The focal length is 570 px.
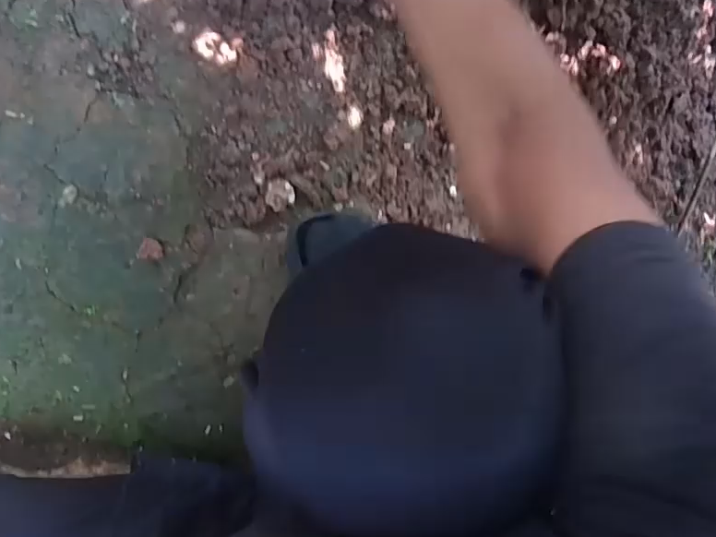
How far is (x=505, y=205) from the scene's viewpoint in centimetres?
24.6

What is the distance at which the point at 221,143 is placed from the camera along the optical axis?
0.473 meters

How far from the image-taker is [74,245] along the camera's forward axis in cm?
41.3

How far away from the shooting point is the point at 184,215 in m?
0.460

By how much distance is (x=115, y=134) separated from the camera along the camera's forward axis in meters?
0.402

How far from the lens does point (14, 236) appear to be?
0.385 metres
